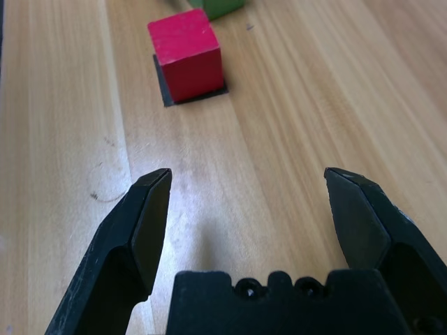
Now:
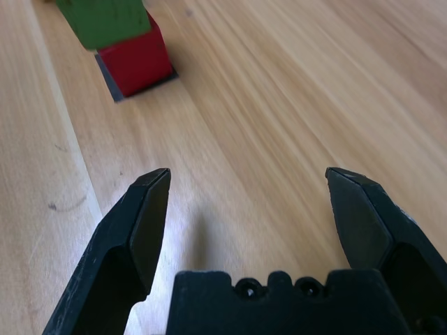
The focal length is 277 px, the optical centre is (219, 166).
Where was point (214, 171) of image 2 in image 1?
[245, 192]
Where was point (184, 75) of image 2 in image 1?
[234, 91]
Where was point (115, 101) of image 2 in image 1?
[165, 105]
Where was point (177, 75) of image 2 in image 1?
[227, 91]
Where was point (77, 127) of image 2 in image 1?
[127, 124]
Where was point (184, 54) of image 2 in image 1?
[237, 69]
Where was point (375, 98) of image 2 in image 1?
[419, 150]
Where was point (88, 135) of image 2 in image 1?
[135, 133]
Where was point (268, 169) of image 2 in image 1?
[297, 201]
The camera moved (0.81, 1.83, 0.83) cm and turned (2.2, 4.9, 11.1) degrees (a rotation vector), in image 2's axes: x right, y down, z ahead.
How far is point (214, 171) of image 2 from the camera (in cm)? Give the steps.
In image 1: (245, 192)
Lens distortion: small
Without the rotation = (245, 192) rotated by (-2.2, -4.9, -11.1) degrees = (227, 199)
Shift in y = 199 − 171 = 28 px
Pixels from centre = 199 − 166 = 33 px
Depth = (focal length × move down − pixels from centre × move ahead) / shift = (277 × 1.83 − 33 × 0.83) / 28 = (506.91 − 27.39) / 28 = 479.52 / 28 = 17.1 cm
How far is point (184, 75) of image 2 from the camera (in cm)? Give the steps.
In image 1: (234, 91)
Lens distortion: small
Without the rotation = (234, 91) rotated by (-2.2, -4.9, -11.1) degrees = (197, 103)
Shift in y = 103 − 75 = 28 px
Pixels from centre = 103 − 166 = -63 px
Depth = (focal length × move down − pixels from centre × move ahead) / shift = (277 × 1.83 − (-63) × 0.83) / 28 = (506.91 − (-52.29)) / 28 = 559.2 / 28 = 20.0 cm
